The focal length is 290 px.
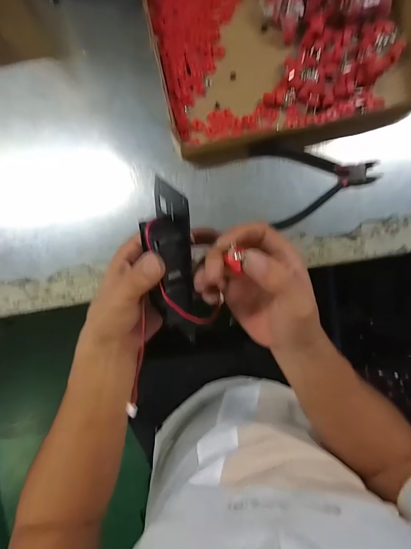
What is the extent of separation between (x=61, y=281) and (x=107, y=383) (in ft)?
0.42

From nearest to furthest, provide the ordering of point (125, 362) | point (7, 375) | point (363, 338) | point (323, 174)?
point (125, 362) < point (323, 174) < point (363, 338) < point (7, 375)

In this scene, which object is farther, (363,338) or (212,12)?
(363,338)

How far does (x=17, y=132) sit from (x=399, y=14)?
1.599ft

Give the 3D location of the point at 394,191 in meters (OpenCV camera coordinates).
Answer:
(0.221, -0.099, 0.329)

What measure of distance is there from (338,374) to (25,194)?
404mm

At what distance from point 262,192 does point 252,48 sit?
183mm

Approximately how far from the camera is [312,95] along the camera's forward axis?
1.045 ft

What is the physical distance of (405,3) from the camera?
1.016ft

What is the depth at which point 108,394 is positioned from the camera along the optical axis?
297 millimetres

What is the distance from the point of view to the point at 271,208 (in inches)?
13.14

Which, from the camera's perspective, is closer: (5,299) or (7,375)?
(5,299)

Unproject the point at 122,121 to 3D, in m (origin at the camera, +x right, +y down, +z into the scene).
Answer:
(-0.114, -0.214, 0.390)

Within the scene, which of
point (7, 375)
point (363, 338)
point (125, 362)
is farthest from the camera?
point (7, 375)

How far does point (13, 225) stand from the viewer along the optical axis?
1.126 feet

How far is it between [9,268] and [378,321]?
0.96 metres

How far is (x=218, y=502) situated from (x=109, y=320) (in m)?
0.19

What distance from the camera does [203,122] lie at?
0.33 m

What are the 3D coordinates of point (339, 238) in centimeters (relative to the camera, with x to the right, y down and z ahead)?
(15.6, -4.3, 33.1)

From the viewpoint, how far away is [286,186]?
334 millimetres

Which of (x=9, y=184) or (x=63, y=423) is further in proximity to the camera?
(x=9, y=184)

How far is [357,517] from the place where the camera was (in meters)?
0.24

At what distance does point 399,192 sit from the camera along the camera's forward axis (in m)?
0.33
